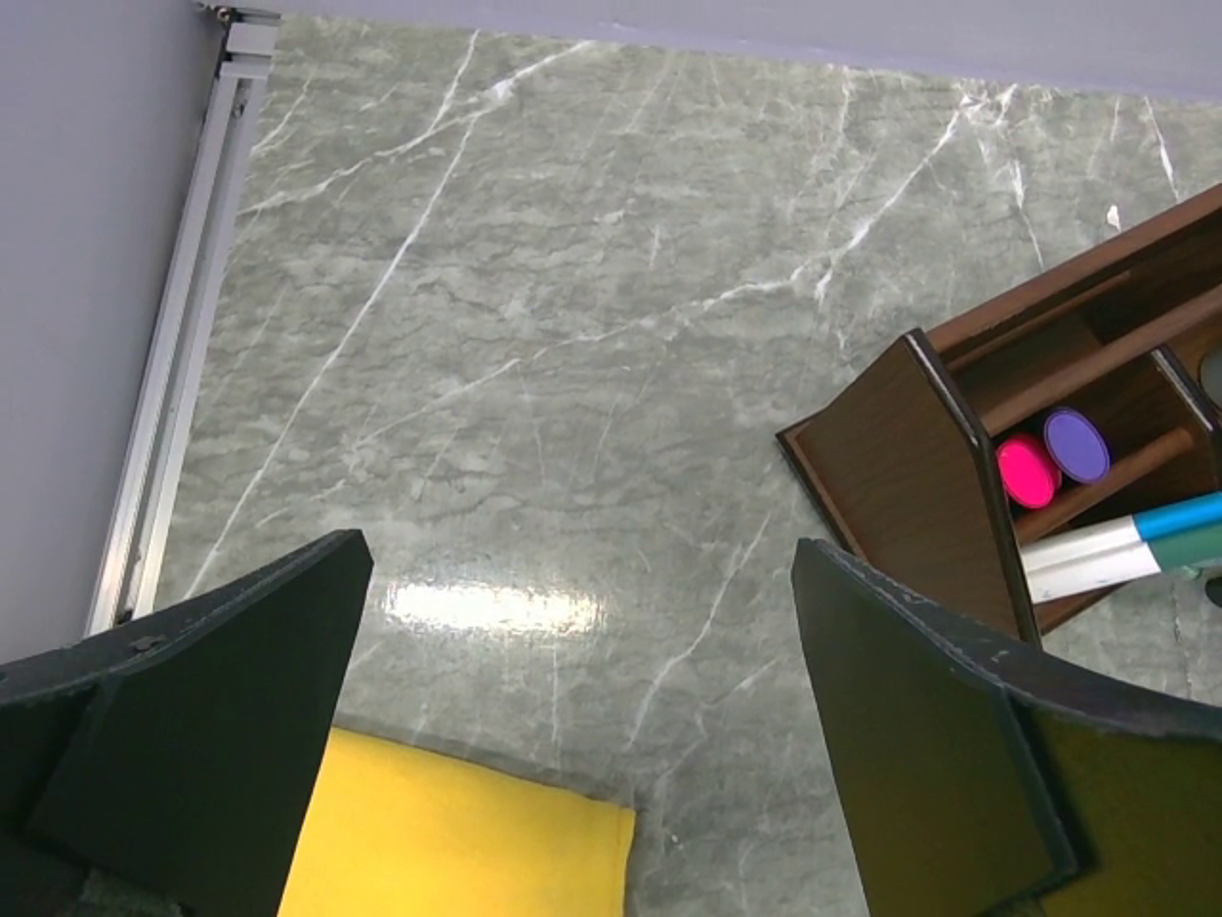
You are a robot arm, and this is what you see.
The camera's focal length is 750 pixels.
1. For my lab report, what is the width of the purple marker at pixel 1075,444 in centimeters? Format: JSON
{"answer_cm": 1.6}
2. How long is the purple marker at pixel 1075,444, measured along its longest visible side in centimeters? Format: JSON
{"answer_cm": 2.6}
